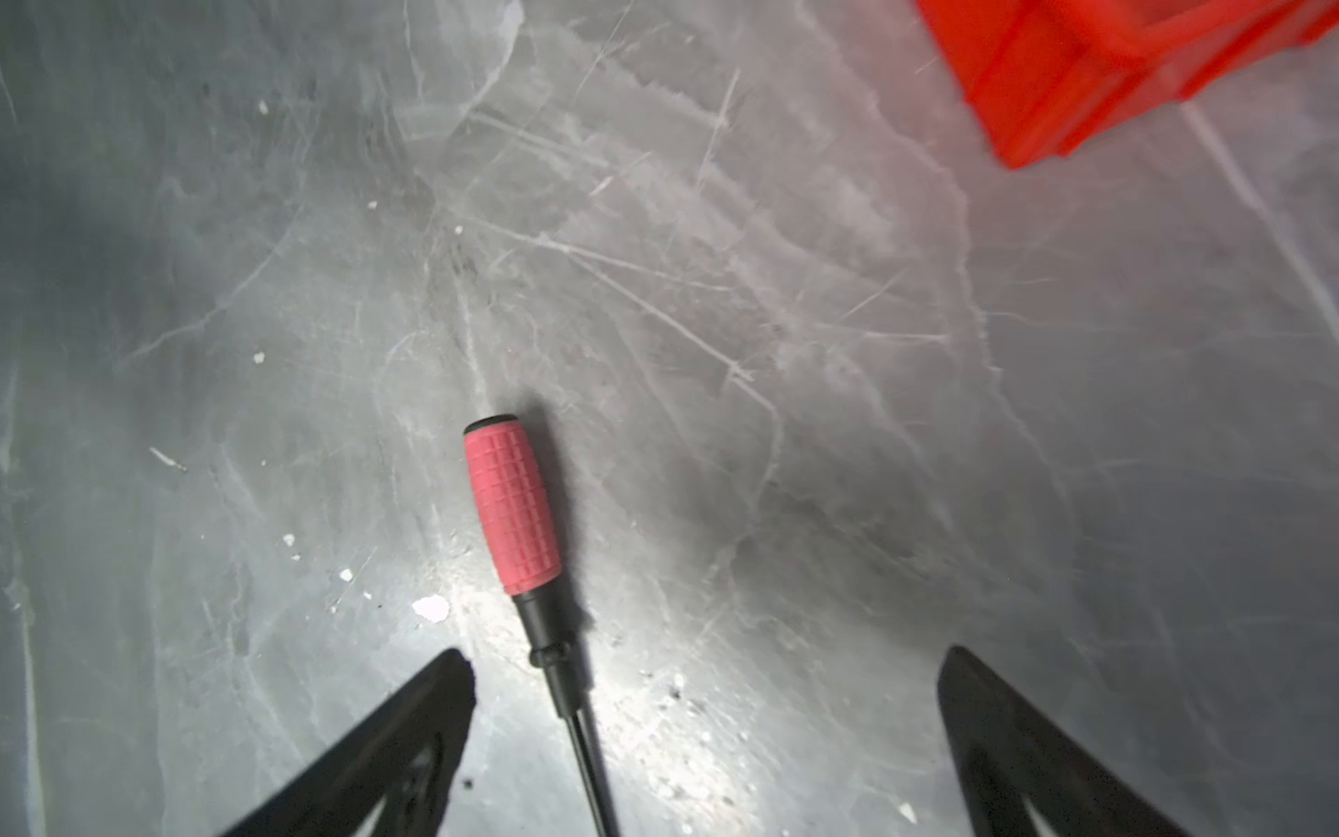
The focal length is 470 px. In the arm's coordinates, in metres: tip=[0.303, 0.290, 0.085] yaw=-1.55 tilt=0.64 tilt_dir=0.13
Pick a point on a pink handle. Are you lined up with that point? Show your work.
Pink handle: at (509, 495)
Spot straight below the gripper: (697, 602)
Gap right in the image: about -0.062 m
Gap up in the image: about 0.033 m
Image right, in the arm's axes = (cos(yaw), sin(yaw)) = (cos(-1.55), sin(-1.55)) = (0.021, -1.000)
Image up, in the arm's axes = (-sin(yaw), cos(yaw)) = (1.000, 0.021)
Move = gap right * image right + gap up * image up = -0.062 * (0.021, -1.000) + 0.033 * (1.000, 0.021) = (0.032, 0.063) m
Target = tip + move = (0.303, 0.290) + (0.032, 0.063) = (0.335, 0.353) m
Distance to move = sqrt(0.032^2 + 0.063^2) = 0.071 m
Lined up (within 0.02 m)? 0.071 >= 0.02, so no
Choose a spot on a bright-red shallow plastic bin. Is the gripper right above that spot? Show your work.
Bright-red shallow plastic bin: at (1062, 68)
Spot straight below the gripper: (697, 602)
Gap right in the image: about 0.105 m
Gap up in the image: about 0.146 m
Image right, in the arm's axes = (cos(yaw), sin(yaw)) = (cos(-1.55), sin(-1.55)) = (0.021, -1.000)
Image up, in the arm's axes = (-sin(yaw), cos(yaw)) = (1.000, 0.021)
Move = gap right * image right + gap up * image up = 0.105 * (0.021, -1.000) + 0.146 * (1.000, 0.021) = (0.148, -0.102) m
Target = tip + move = (0.303, 0.290) + (0.148, -0.102) = (0.451, 0.188) m
Distance to move = sqrt(0.148^2 + (-0.102)^2) = 0.180 m
Lined up (within 0.02 m)? 0.180 >= 0.02, so no
